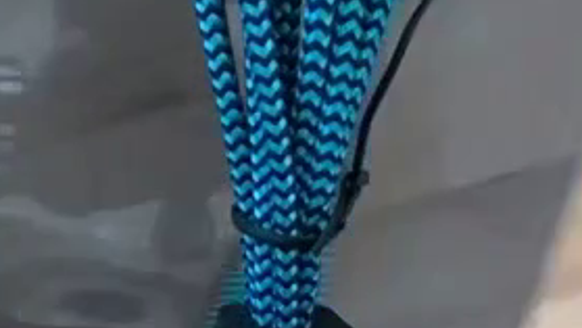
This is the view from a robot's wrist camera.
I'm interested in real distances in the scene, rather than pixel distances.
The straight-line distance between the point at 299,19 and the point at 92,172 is 11.6 cm.
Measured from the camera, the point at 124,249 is 18.7 cm away.
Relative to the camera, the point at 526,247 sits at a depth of 21.5 cm.
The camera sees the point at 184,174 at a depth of 18.6 cm.
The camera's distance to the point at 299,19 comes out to 7.9 cm.
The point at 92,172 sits 18.0 cm from the camera.
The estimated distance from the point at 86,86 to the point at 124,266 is 5.1 cm.
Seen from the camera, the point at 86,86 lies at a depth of 17.5 cm.
